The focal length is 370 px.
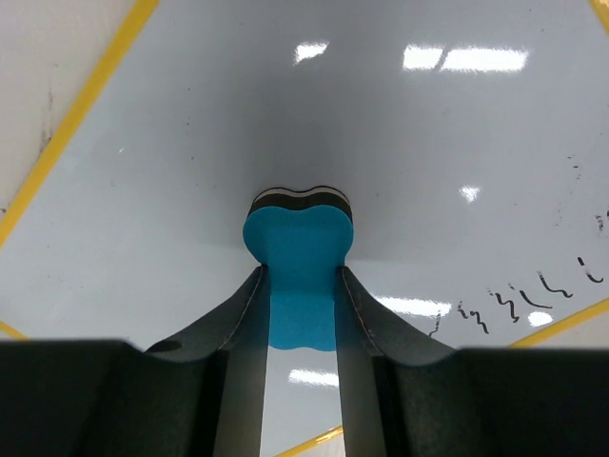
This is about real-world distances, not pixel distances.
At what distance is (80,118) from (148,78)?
3.5cm

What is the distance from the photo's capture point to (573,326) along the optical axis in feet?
0.537

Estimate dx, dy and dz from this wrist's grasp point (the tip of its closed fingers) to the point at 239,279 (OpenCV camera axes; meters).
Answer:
(-0.029, 0.004, 0.023)

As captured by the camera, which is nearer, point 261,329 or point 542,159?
point 261,329

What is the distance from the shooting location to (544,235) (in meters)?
0.144

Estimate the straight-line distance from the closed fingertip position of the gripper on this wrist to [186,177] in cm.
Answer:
6.2

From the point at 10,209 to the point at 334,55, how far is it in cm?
16.1

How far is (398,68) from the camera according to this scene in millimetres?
122

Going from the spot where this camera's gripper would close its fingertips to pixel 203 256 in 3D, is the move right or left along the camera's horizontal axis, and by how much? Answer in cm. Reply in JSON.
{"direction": "left", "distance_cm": 4.5}

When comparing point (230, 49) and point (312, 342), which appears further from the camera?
point (312, 342)

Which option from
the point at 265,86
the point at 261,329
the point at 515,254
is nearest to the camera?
the point at 261,329

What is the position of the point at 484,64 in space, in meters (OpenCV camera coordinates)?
(0.058, -0.055, 0.119)

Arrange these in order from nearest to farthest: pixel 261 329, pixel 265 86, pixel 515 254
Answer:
pixel 261 329, pixel 265 86, pixel 515 254

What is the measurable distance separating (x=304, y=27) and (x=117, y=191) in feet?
0.332

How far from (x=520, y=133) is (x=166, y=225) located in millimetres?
144

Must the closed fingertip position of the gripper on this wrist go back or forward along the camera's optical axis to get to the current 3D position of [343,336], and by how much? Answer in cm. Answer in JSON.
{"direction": "back", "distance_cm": 4.3}

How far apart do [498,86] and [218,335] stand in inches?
4.56

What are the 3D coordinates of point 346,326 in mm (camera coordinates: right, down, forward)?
(11, 25, 98)

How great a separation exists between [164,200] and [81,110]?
0.148 ft

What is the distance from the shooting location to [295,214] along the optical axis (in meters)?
0.129

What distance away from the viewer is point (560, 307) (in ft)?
0.523

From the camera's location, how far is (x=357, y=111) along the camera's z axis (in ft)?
0.426

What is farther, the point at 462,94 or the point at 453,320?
the point at 453,320

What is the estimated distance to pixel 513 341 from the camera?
0.172 m

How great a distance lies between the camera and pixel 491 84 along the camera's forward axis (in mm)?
121

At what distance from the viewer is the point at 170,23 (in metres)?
0.123

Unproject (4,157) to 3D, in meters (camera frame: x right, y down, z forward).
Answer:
(-0.129, -0.032, 0.157)
